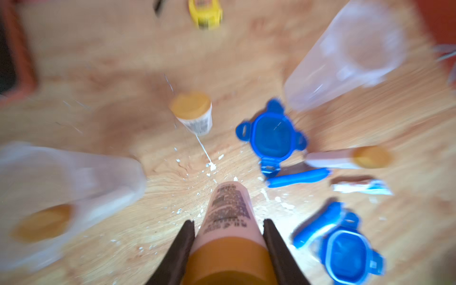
Could you tell me whether the yellow bottle cap at (189,106) would fit into a gap 50 millimetres wide? Write 1 for yes and 0 for no. Answer: 1
In the real world, how long is the yellow bottle cap at (189,106) in millimetres? Answer: 42 millimetres
What's the camera depth reading for the yellow bottle cap at (189,106) in millimetres? Answer: 164 millimetres
